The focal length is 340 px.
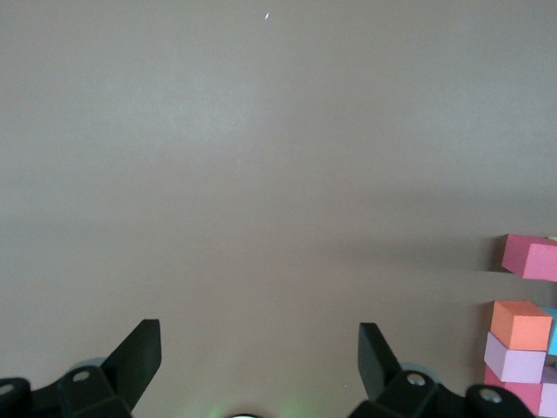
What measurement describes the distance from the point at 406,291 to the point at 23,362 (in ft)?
2.623

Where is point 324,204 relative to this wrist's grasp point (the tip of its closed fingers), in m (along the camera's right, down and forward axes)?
(0.086, -0.077, 0.431)

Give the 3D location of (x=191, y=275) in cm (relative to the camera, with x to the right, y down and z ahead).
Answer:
(-17.0, 11.9, 64.1)

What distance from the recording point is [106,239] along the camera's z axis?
0.639m

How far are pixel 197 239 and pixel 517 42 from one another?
0.620m

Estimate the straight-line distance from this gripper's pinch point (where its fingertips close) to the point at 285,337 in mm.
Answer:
519

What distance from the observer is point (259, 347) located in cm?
65.9

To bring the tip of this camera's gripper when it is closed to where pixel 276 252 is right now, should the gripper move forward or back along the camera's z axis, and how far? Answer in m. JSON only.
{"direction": "forward", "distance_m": 0.455}

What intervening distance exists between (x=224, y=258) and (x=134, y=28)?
16.69 inches

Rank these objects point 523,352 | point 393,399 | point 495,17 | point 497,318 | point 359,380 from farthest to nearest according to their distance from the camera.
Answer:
point 359,380 > point 497,318 > point 523,352 > point 495,17 > point 393,399

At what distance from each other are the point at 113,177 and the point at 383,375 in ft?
2.026

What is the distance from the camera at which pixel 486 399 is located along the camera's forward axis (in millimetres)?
94

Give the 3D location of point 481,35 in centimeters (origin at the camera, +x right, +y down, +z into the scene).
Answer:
(31.6, -27.9, 52.6)

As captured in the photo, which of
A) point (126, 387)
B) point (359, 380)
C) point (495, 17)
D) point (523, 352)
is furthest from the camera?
point (359, 380)

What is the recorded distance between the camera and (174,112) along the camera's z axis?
0.584m

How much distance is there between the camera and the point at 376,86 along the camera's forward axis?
0.552m

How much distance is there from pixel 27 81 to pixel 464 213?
0.802m

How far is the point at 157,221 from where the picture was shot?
0.625m

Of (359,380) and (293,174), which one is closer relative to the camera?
(293,174)

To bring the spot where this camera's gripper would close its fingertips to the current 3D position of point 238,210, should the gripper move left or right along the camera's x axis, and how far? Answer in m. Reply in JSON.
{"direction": "left", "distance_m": 0.068}

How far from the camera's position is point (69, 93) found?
1.939 feet

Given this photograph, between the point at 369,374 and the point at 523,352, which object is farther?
the point at 523,352

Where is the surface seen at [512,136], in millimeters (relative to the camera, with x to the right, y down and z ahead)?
(381, -126, 551)

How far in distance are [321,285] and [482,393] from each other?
21.05 inches

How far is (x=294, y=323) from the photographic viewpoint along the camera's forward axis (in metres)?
0.644

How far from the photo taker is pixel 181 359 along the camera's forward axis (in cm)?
67.8

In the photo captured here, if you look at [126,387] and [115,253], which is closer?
[126,387]
